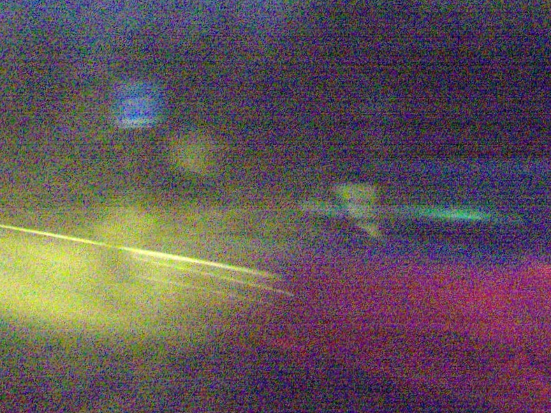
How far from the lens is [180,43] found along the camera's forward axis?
79.9 ft

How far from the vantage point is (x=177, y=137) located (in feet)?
70.1

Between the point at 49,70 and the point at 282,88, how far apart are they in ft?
70.9

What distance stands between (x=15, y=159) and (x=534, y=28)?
81.0ft

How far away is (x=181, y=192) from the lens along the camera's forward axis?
751 inches

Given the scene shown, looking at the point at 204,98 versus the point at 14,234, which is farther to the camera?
the point at 204,98

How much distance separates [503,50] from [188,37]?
15.7m

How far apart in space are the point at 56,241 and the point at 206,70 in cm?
1260

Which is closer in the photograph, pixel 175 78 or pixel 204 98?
pixel 204 98

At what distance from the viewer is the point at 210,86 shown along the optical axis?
79.0 ft

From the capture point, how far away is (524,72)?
13084mm

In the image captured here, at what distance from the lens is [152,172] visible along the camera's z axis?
21.6m

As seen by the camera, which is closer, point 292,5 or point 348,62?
point 348,62

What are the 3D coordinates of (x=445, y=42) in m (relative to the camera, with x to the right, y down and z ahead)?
(4.05, -3.81, 16.05)

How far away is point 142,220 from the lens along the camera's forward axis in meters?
16.9

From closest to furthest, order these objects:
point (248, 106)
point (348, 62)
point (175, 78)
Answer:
point (348, 62), point (248, 106), point (175, 78)

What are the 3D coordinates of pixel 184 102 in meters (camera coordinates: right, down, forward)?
(-2.54, -2.98, 21.13)

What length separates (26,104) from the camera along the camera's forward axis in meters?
32.8

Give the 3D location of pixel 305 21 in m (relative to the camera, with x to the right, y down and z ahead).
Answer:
(0.89, -5.29, 20.40)

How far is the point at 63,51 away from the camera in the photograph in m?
33.7

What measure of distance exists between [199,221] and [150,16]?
610 inches

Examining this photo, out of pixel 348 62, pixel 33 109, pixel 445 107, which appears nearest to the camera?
pixel 445 107

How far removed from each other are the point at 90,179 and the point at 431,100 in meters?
13.6
